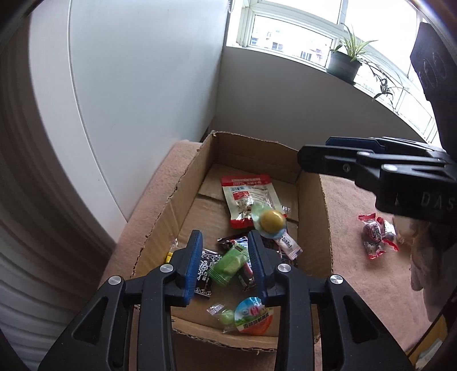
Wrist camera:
the cardboard box z distance from camera:
23.3 centimetres.
the yellow ball candy width estimate:
2.5 centimetres.
which farther the green packet at pixel 230,263 vs the potted plant at pixel 343,66:
The potted plant.
the cardboard box at pixel 197,205 ↔ the potted plant at pixel 343,66 distance:
73.0 centimetres.
